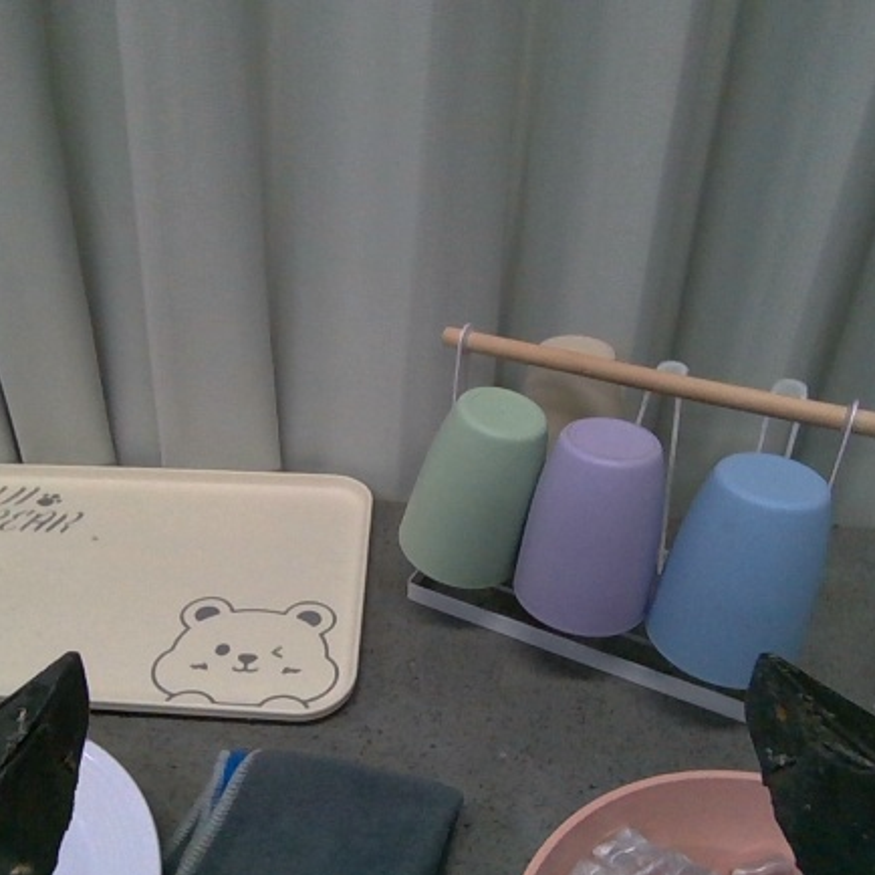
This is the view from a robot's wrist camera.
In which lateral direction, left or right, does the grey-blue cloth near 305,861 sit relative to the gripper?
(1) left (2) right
1
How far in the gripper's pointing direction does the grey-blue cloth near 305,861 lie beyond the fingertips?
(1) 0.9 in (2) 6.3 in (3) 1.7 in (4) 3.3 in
2
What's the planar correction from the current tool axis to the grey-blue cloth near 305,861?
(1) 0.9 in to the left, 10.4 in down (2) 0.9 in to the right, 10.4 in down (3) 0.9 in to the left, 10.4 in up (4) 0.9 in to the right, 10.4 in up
1
